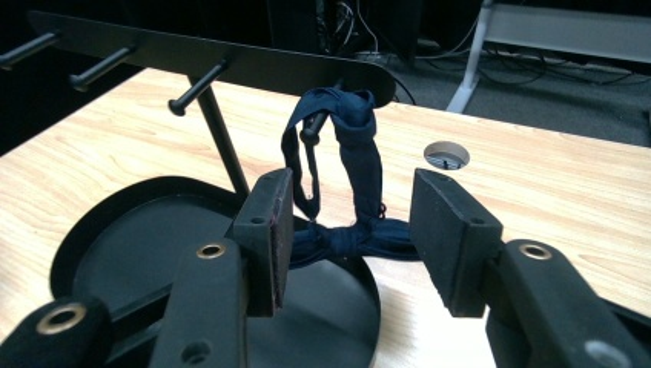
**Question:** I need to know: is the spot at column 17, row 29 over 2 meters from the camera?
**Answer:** no

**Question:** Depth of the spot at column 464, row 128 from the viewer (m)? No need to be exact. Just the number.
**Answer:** 0.41

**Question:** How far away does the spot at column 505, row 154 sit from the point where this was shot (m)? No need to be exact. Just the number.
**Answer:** 0.37

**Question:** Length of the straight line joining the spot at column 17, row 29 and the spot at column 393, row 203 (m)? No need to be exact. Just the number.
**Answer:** 1.16

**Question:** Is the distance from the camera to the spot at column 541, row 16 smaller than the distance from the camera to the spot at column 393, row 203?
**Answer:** no

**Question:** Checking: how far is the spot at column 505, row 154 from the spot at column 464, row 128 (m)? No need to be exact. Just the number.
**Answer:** 0.06

